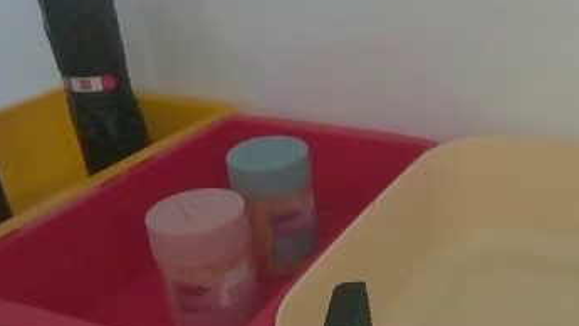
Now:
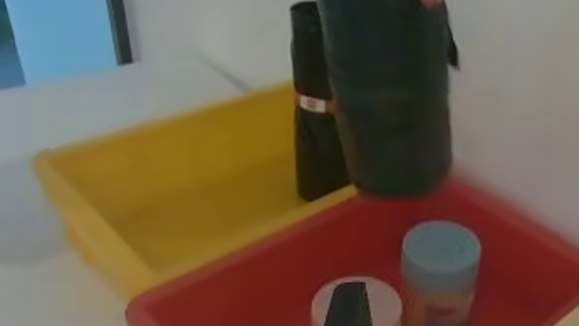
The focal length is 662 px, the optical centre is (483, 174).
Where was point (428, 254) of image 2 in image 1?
[256, 161]
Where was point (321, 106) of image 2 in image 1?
[97, 84]
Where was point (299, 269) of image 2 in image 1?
[121, 230]
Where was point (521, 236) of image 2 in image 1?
[342, 141]
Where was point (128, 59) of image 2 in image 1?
out of view
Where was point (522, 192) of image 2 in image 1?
[332, 111]
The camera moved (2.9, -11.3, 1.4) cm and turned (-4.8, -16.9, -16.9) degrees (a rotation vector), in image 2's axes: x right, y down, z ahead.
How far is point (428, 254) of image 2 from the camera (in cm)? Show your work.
Same point in image 1: (256, 161)
Lens distortion: small
Without the rotation = (256, 161) rotated by (4.8, 16.9, 16.9) degrees = (477, 73)
Parallax in y = 73 - 254 = -181 px
Pixels from centre = 73 - 174 = -101 px
Depth = (focal length * move down - pixels from centre * move ahead) / parallax = (662 * (-11.3) - (-101) * 1.4) / (-181) = (-7480.6 - (-141.4)) / (-181) = -7339.2 / (-181) = 40.5 cm
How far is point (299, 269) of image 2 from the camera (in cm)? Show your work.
Same point in image 1: (121, 230)
Lens distortion: small
Without the rotation = (121, 230) rotated by (4.8, 16.9, 16.9) degrees = (349, 102)
Parallax in y = 102 - 269 = -167 px
Pixels from centre = 102 - 174 = -72 px
Depth = (focal length * move down - pixels from centre * move ahead) / parallax = (662 * (-11.3) - (-72) * 1.4) / (-167) = (-7480.6 - (-100.8)) / (-167) = -7379.8 / (-167) = 44.2 cm
